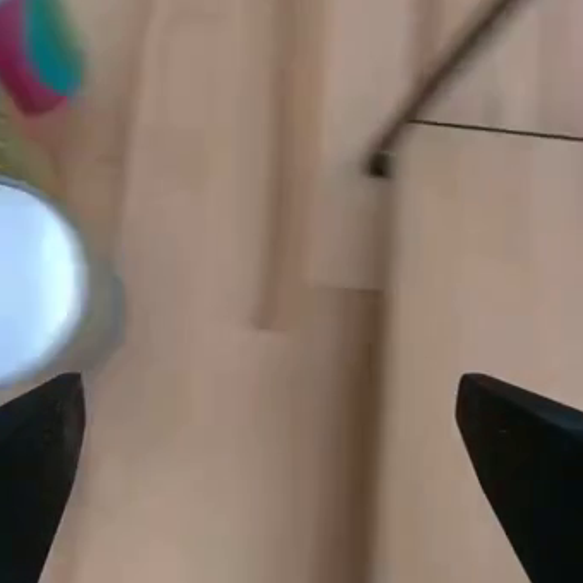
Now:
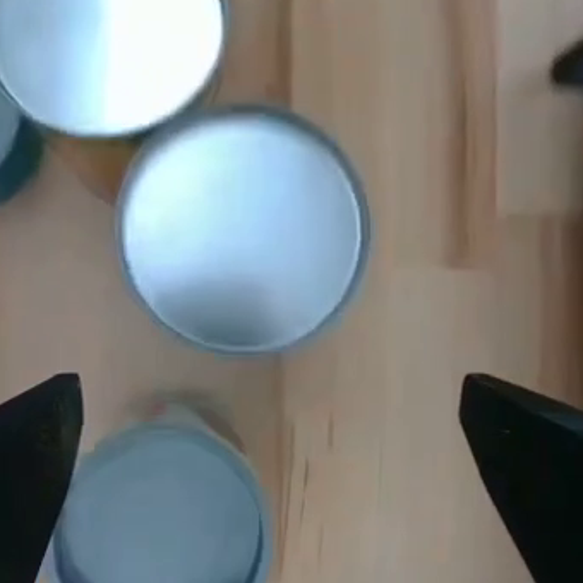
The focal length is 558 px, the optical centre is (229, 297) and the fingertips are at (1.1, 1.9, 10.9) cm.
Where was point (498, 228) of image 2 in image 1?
[306, 296]
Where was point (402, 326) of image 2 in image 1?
[207, 377]
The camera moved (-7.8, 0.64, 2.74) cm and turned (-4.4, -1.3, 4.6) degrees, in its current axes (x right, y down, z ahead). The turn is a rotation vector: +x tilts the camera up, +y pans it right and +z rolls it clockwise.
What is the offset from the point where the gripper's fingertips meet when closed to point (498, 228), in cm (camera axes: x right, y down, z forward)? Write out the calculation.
Match in image 1: (306, 296)
Lens distortion: small
Without the rotation = (306, 296) rotated by (4.4, 1.3, -4.6) degrees = (317, 246)
Shift in x = 317 - 498 = -181 px
Pixels from centre = 317 - 229 = 88 px
Depth = (focal length * move right - pixels from centre * move ahead) / shift = (558 * (-7.8) - 88 * 2.74) / (-181) = (-4352.4 - 241.12) / (-181) = -4593.52 / (-181) = 25.4 cm
Right of the camera ≈ 12.4 cm
Down from the camera ≈ -3.2 cm
From the fingertips = (right, down, depth) - fingertips = (12.4, -3.2, 25.4) - (1.1, 1.9, 10.9) = (11.3, -5.1, 14.5) cm
Would closing now pinch that exact spot? no
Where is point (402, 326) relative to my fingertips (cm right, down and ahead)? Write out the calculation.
Match in image 1: (207, 377)
Lens distortion: small
Without the rotation = (207, 377) rotated by (4.4, 1.3, -4.6) degrees = (225, 335)
Shift in x = 225 - 402 = -177 px
Pixels from centre = 225 - 229 = -4 px
Depth = (focal length * move right - pixels from centre * move ahead) / shift = (558 * (-7.8) - (-4) * 2.74) / (-177) = (-4352.4 - (-10.96)) / (-177) = -4341.44 / (-177) = 24.5 cm
Right of the camera = (x - centre x) * depth / focal length = (402 - 229) * 24.5 / 558 = 7.6 cm
Down from the camera = (y - centre y) * depth / focal length = (326 - 297) * 24.5 / 558 = 1.3 cm
From the fingertips = (right, down, depth) - fingertips = (7.6, 1.3, 24.5) - (1.1, 1.9, 10.9) = (6.5, -0.6, 13.6) cm
Would closing now pinch that exact spot? no
